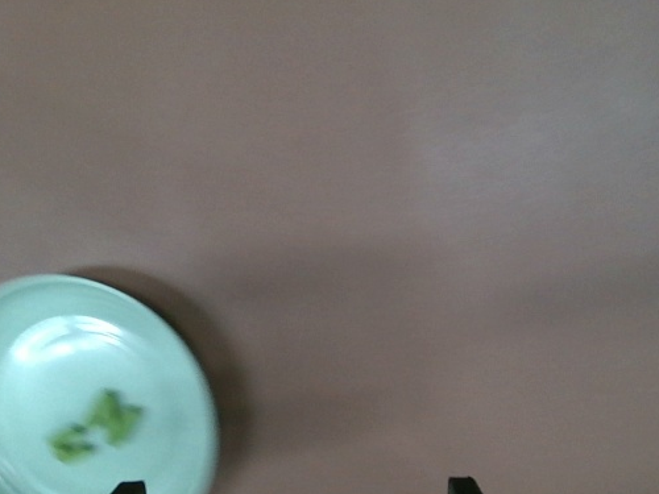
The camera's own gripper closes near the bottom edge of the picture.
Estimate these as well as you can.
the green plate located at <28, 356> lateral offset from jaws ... 201 millimeters left
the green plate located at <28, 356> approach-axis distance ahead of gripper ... 194 millimeters
